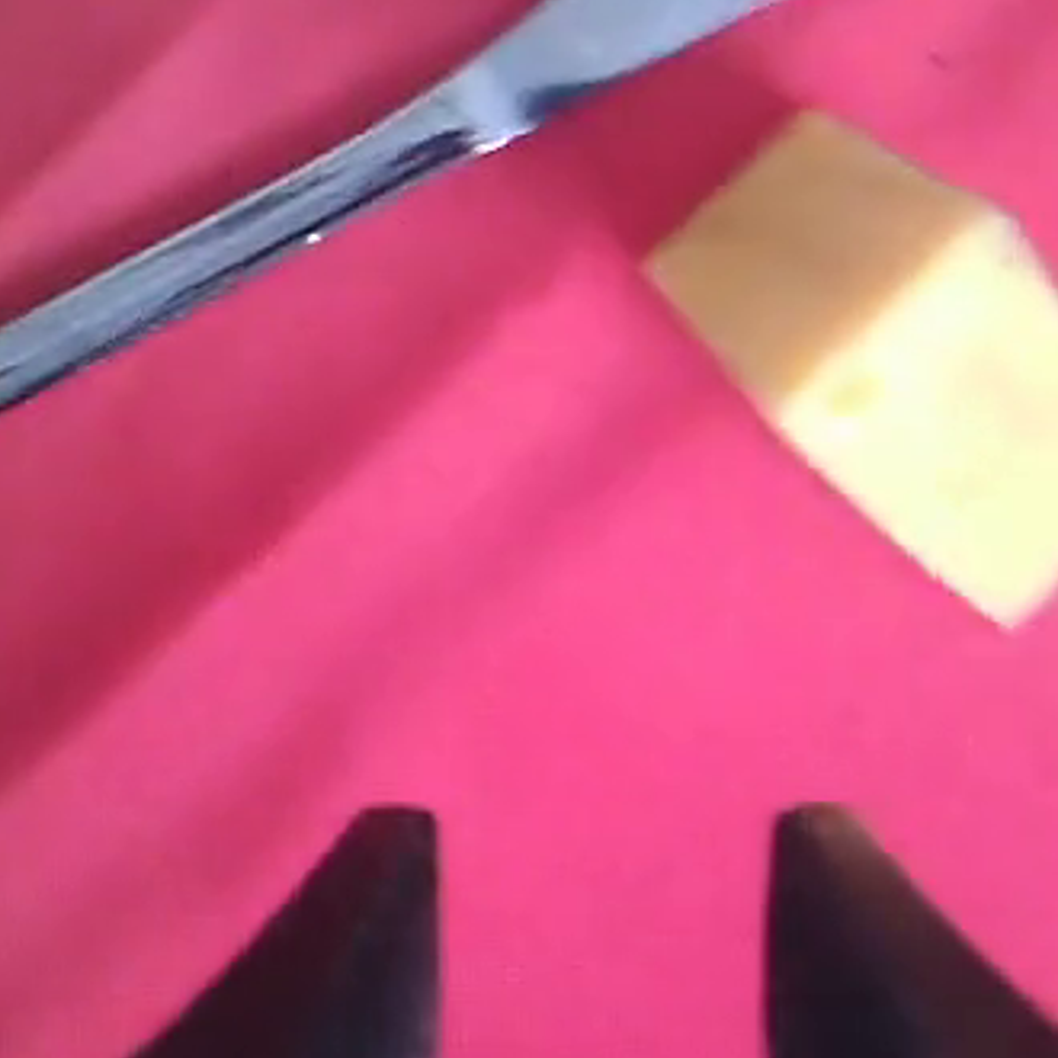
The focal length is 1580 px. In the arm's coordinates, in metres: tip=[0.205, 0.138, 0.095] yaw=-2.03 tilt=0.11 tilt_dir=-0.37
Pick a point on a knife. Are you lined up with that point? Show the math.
Knife: pixel (447, 113)
Spot straight below the gripper: (603, 535)
Offset right in the image ≈ -0.022 m
Offset up in the image ≈ 0.057 m
Image right, in the arm's axes = (cos(yaw), sin(yaw)) = (cos(-2.03), sin(-2.03)) = (-0.443, -0.896)
Image up, in the arm's axes = (-sin(yaw), cos(yaw)) = (0.896, -0.443)
Move = offset right * image right + offset up * image up = -0.022 * (-0.443, -0.896) + 0.057 * (0.896, -0.443) = (0.061, -0.006) m
Goal = tip + move = (0.205, 0.138) + (0.061, -0.006) = (0.266, 0.132) m
Length of the move = sqrt(0.061^2 + (-0.006)^2) = 0.061 m
Lined up (within 0.02 m)? 0.061 >= 0.02, so no
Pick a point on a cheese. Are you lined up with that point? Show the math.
Cheese: pixel (921, 367)
Spot straight below the gripper: (603, 535)
Offset right in the image ≈ 0.035 m
Offset up in the image ≈ 0.032 m
Image right, in the arm's axes = (cos(yaw), sin(yaw)) = (cos(-2.03), sin(-2.03)) = (-0.443, -0.896)
Image up, in the arm's axes = (-sin(yaw), cos(yaw)) = (0.896, -0.443)
Move = offset right * image right + offset up * image up = 0.035 * (-0.443, -0.896) + 0.032 * (0.896, -0.443) = (0.013, -0.046) m
Goal = tip + move = (0.205, 0.138) + (0.013, -0.046) = (0.218, 0.092) m
Length of the move = sqrt(0.013^2 + (-0.046)^2) = 0.048 m
Lined up (within 0.02 m)? 0.048 >= 0.02, so no
